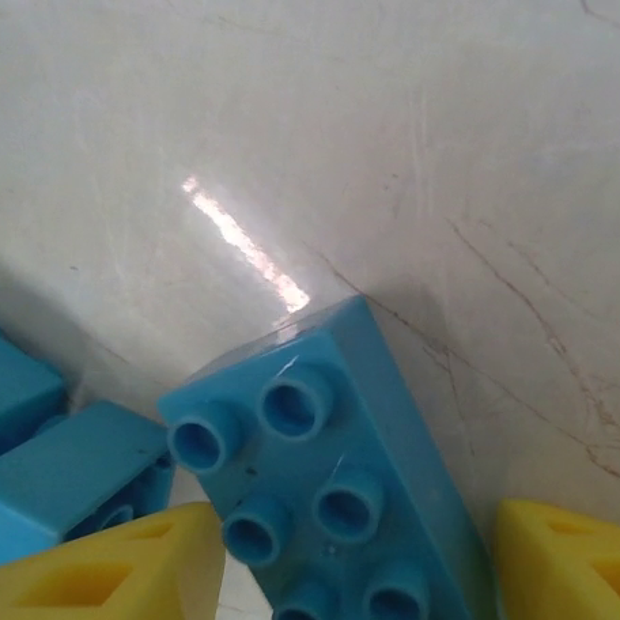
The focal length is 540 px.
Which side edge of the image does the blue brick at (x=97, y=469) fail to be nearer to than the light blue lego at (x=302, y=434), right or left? right
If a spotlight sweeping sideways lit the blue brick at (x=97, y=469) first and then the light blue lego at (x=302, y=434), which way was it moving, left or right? right
